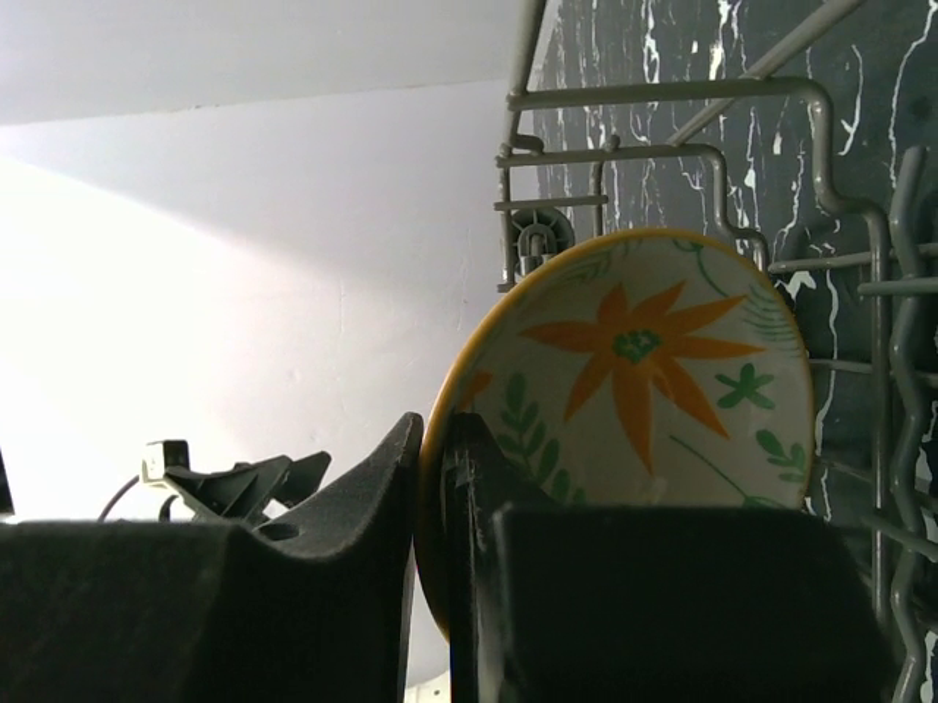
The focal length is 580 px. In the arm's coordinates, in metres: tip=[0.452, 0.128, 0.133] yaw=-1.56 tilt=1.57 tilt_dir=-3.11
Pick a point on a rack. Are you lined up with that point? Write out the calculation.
Rack: at (897, 523)
Going straight down, the gripper lands at: (879, 403)
Gap right in the image ≈ 0.017 m
Gap up in the image ≈ 0.025 m, after correcting for the viewing angle (in raw pixels, the point is below the landing spot)
Image right, in the arm's axes = (cos(yaw), sin(yaw)) = (cos(-1.56), sin(-1.56)) = (0.011, -1.000)
Image up, in the arm's axes = (-sin(yaw), cos(yaw)) = (1.000, 0.011)
Move = gap right × image right + gap up × image up = 0.017 × (0.011, -1.000) + 0.025 × (1.000, 0.011) = (0.025, -0.017) m
Target = tip + move = (0.452, 0.128) + (0.025, -0.017) = (0.477, 0.111) m
Length of the move = √(0.025² + (-0.017)²) = 0.030 m
Lined up (within 0.02 m)? 0.030 ≥ 0.02, so no
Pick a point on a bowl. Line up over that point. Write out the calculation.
Bowl: at (636, 374)
Going straight down, the gripper lands at: (879, 403)
Gap right in the image ≈ 0.009 m, after correcting for the viewing angle (in raw pixels, the point is left of the landing spot)
Gap up in the image ≈ -0.019 m, after correcting for the viewing angle (in raw pixels, the point is above the landing spot)
Image right, in the arm's axes = (cos(yaw), sin(yaw)) = (cos(-1.56), sin(-1.56)) = (0.011, -1.000)
Image up, in the arm's axes = (-sin(yaw), cos(yaw)) = (1.000, 0.011)
Move = gap right × image right + gap up × image up = 0.009 × (0.011, -1.000) + (-0.019) × (1.000, 0.011) = (-0.019, -0.009) m
Target = tip + move = (0.452, 0.128) + (-0.019, -0.009) = (0.433, 0.119) m
Length of the move = √((-0.019)² + (-0.009)²) = 0.021 m
Lined up before the move (within 0.02 m)? 0.021 ≥ 0.02, so no
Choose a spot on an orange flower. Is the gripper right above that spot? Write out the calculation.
Orange flower: at (636, 344)
Going straight down, the gripper lands at: (879, 403)
Gap right in the image ≈ 0.000 m
Gap up in the image ≈ -0.023 m, after correcting for the viewing angle (in raw pixels, the point is above the landing spot)
Image right, in the arm's axes = (cos(yaw), sin(yaw)) = (cos(-1.56), sin(-1.56)) = (0.011, -1.000)
Image up, in the arm's axes = (-sin(yaw), cos(yaw)) = (1.000, 0.011)
Move = gap right × image right + gap up × image up = 0.000 × (0.011, -1.000) + (-0.023) × (1.000, 0.011) = (-0.023, 0.000) m
Target = tip + move = (0.452, 0.128) + (-0.023, 0.000) = (0.429, 0.128) m
Length of the move = √((-0.023)² + 0.000²) = 0.023 m
Lined up (within 0.02 m)? 0.023 ≥ 0.02, so no
